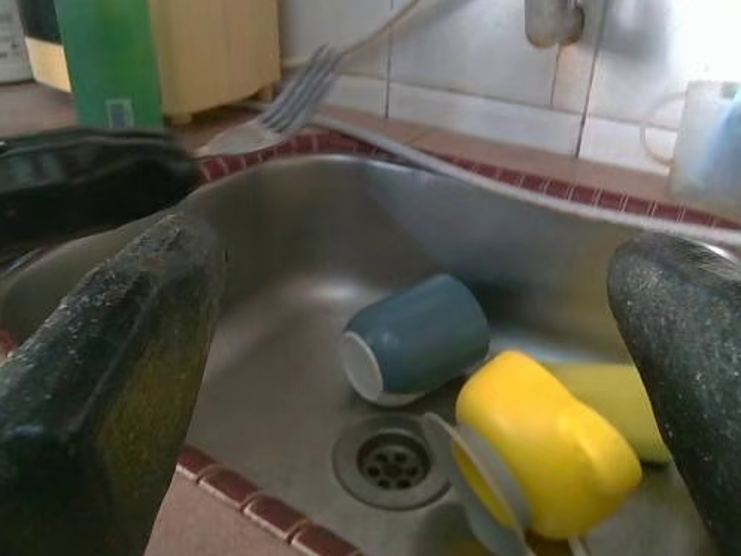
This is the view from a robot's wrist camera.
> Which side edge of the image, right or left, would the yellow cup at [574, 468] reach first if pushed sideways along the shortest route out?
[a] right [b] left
a
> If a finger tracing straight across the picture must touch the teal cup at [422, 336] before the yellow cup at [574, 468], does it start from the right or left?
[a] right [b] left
b
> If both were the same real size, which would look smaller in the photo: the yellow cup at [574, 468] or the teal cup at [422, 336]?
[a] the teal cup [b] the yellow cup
a
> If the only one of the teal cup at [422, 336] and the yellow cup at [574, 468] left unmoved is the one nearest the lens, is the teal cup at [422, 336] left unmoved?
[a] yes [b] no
b
